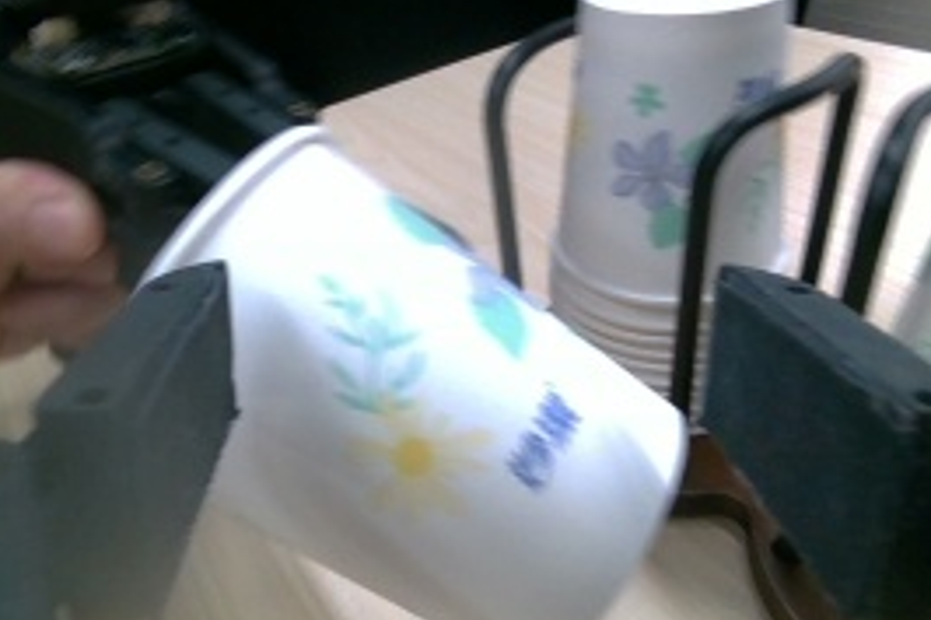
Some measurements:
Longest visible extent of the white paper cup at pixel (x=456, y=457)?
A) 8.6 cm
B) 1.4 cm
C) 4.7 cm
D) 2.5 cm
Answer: A)
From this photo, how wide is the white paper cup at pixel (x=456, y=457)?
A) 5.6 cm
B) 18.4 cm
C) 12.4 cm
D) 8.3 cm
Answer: A)
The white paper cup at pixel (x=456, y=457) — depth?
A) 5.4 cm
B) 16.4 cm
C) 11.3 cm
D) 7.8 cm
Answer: C)
